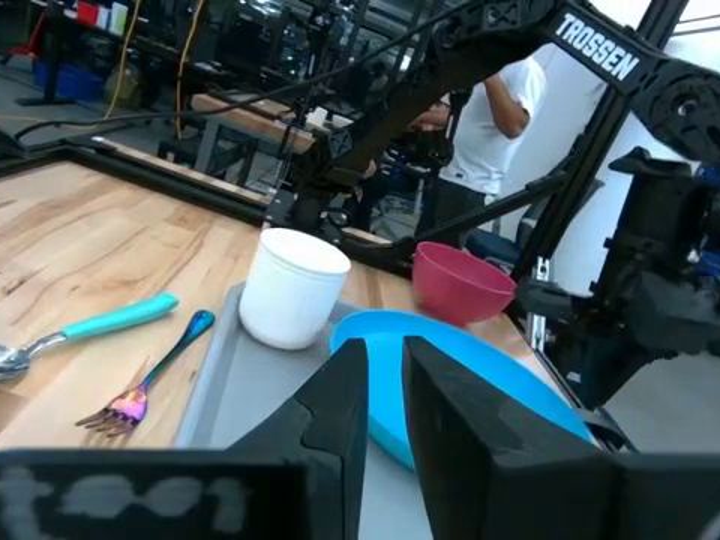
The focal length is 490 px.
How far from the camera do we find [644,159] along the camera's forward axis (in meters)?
0.41

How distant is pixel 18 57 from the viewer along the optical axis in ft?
13.44

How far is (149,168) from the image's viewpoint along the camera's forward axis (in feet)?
2.54

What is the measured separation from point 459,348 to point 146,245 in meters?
0.38

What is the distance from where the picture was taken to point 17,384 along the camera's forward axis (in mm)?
300

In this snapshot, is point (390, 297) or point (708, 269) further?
point (390, 297)

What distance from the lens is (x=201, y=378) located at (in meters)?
0.36

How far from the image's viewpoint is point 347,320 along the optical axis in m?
0.48

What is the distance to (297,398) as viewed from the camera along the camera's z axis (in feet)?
0.24

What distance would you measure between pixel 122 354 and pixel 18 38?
4.92 m

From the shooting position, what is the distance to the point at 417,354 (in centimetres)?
9.3

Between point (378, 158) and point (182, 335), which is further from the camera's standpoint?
point (378, 158)

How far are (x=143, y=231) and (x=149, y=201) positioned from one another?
4.43 inches

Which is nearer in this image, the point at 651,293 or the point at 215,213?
the point at 651,293

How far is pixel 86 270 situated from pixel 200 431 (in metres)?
0.23

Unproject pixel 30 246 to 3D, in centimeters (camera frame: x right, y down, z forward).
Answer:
(-31.6, -2.2, 45.3)

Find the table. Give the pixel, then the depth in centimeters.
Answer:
(57, 228), 50.6 centimeters

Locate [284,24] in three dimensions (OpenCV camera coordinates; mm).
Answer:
(-500, -1608, 3168)
